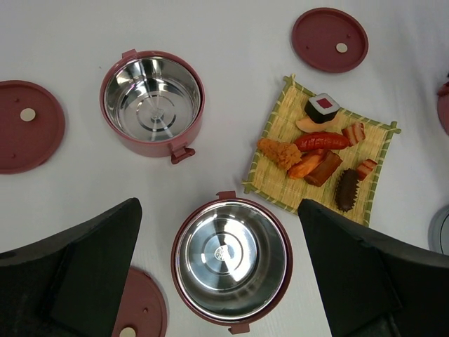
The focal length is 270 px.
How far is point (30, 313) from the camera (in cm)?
6.6
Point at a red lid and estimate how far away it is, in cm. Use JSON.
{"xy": [31, 115], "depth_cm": 40.8}
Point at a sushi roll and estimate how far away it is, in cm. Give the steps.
Pixel: (321, 108)
Opposite edges: (310, 97), (332, 119)
Size in the image = √((332 - 310)² + (119 - 97)²) = 31 px
Real size ≈ 5.1 cm
Depth = focal length × real size / size in the image = 270 × 5.1 / 31 = 44.4 cm
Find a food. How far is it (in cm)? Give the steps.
Pixel: (284, 154)
Opposite edges: (267, 138), (294, 163)
Size in the image = √((294 - 267)² + (163 - 138)²) = 37 px
Real size ≈ 5.7 cm
Depth = focal length × real size / size in the image = 270 × 5.7 / 37 = 41.6 cm
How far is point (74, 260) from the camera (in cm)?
8.3
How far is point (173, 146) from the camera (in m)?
0.38
